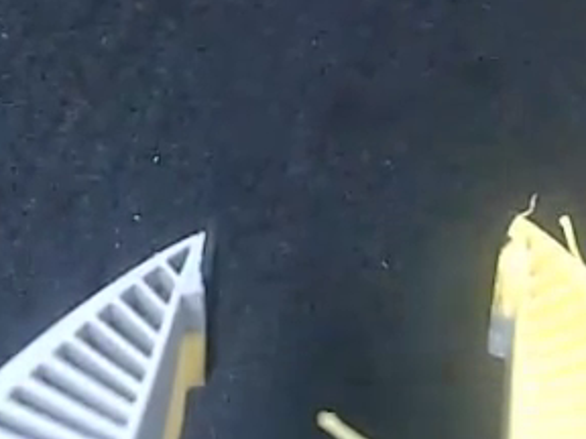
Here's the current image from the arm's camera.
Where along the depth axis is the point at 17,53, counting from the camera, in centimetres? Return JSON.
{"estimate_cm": 20.0}
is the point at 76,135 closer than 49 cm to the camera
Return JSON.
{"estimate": true}
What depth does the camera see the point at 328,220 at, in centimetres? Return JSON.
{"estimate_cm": 19.7}
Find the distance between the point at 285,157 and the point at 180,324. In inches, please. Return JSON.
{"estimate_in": 3.6}
